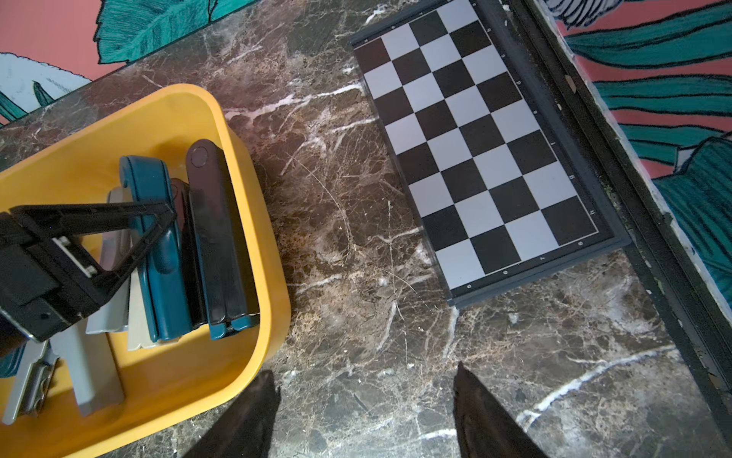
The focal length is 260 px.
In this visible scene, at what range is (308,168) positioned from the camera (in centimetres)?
27.2

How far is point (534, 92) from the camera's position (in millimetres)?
208

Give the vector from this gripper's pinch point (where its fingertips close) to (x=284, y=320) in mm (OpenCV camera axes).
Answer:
(-66, 15, 120)

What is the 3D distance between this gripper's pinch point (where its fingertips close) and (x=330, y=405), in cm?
16.1

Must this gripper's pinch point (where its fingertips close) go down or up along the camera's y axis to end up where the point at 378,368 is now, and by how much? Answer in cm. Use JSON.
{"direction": "down", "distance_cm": 5.8}

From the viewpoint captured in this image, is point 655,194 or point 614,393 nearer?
point 614,393

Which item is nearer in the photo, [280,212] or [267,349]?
[267,349]

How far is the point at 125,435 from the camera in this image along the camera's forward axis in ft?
0.57

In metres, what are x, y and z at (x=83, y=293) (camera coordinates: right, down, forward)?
(-0.167, 0.032, 0.153)

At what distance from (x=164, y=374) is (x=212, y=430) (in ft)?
0.84

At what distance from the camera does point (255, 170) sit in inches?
11.12

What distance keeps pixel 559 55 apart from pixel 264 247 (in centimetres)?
38.1

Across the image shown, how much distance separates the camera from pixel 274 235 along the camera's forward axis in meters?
0.25

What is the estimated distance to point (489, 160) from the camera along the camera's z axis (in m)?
0.20

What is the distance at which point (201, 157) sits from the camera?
21.2 centimetres

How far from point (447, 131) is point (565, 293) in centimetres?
15.9

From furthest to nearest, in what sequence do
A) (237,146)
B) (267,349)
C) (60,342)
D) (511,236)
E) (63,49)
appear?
(63,49) > (60,342) > (237,146) > (511,236) > (267,349)

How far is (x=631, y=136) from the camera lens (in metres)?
0.26

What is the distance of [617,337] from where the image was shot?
20.1 centimetres

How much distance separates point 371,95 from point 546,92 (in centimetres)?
14.3

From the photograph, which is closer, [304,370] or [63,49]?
[304,370]

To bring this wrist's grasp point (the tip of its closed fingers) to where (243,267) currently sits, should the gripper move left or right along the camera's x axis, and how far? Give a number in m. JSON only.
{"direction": "left", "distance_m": 0.094}

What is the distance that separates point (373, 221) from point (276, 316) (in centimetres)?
11.7

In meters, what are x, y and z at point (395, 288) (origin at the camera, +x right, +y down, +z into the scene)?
(0.030, 0.046, 0.236)

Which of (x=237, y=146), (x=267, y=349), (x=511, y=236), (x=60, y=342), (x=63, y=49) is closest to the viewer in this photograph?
(x=267, y=349)

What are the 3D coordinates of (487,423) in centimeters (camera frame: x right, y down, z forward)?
(3.3, 4.7, 6.8)

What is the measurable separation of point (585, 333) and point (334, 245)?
0.22 metres
